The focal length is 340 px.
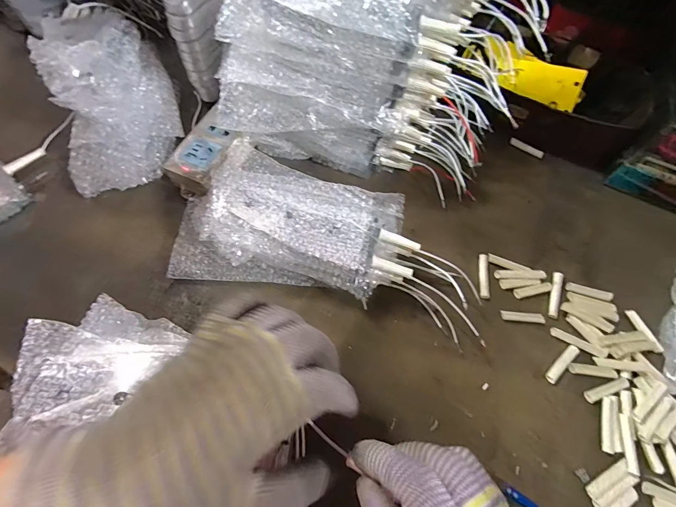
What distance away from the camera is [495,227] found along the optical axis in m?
0.361

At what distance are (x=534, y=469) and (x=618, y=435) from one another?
2.89 inches

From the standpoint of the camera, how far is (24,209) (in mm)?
347

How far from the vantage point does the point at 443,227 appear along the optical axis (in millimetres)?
360

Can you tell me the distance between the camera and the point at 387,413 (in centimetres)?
28.1

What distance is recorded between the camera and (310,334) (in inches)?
7.81

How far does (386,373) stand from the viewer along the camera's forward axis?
11.51 inches

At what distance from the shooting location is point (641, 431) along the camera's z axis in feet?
0.889

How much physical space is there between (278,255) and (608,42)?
46.4 centimetres

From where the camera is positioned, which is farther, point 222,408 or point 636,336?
point 636,336

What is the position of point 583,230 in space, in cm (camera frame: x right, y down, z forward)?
(26.1, -2.4, 36.3)

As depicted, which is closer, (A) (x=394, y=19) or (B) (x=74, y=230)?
(A) (x=394, y=19)

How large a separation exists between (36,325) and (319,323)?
20.2 cm

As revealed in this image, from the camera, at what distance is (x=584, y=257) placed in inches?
13.72

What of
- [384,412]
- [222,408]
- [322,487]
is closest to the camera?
[222,408]

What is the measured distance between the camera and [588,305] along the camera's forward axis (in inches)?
12.56

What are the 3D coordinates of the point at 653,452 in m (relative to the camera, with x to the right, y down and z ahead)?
(0.247, 0.156, 0.266)

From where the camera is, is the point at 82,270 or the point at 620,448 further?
the point at 82,270

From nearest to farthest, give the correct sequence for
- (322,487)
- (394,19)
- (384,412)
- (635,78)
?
(322,487), (394,19), (384,412), (635,78)

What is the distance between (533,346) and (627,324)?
0.299ft

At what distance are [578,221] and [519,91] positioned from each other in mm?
161

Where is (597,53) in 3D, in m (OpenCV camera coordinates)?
(0.310, -0.238, 0.407)

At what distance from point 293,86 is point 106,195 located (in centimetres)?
23.3
